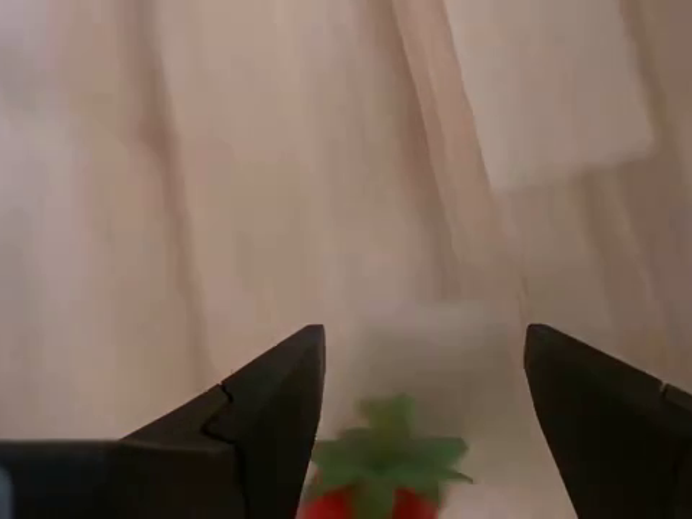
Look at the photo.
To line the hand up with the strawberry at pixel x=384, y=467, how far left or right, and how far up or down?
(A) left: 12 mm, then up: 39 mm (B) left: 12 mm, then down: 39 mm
B
